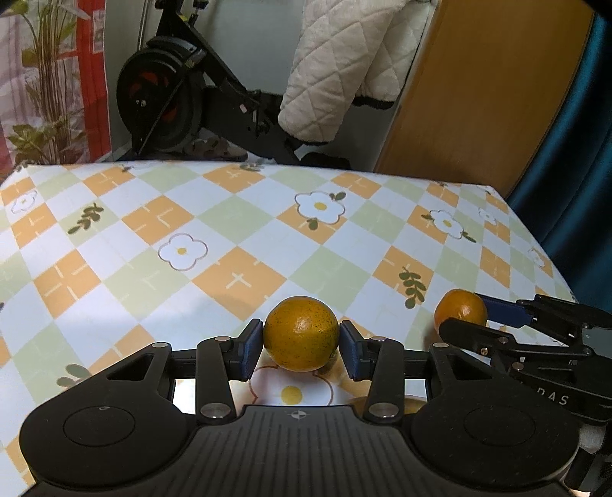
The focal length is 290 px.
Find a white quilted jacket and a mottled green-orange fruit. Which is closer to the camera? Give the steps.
White quilted jacket: at (355, 47), depth ≈ 50.3 cm
Mottled green-orange fruit: at (300, 328), depth ≈ 13.7 cm
Compare the depths: 13.7 < 50.3
Answer: mottled green-orange fruit
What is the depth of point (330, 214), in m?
0.312
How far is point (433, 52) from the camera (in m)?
0.382
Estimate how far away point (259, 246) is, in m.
0.259
